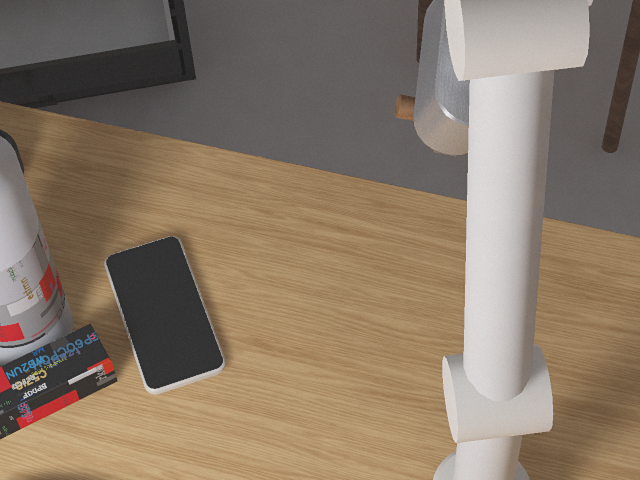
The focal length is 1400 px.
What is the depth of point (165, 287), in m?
1.273
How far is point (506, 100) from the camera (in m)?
0.774
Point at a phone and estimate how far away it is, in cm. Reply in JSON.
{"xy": [164, 315], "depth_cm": 125.6}
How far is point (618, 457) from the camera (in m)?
1.173
